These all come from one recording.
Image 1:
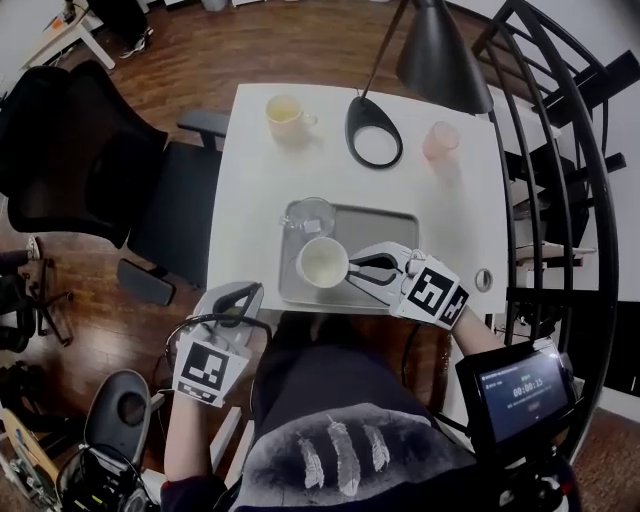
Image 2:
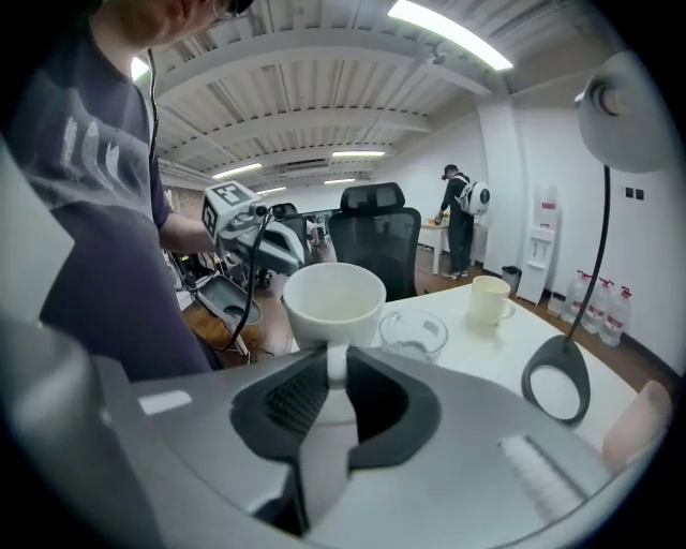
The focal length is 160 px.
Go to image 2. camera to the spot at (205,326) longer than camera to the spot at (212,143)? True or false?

false

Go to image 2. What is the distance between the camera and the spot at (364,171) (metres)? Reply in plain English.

Estimated at 4.6 metres.

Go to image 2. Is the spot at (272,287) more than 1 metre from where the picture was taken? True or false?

true

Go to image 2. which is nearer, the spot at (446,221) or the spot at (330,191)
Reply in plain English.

The spot at (446,221) is nearer.

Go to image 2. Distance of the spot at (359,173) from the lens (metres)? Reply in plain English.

About 4.7 metres from the camera.

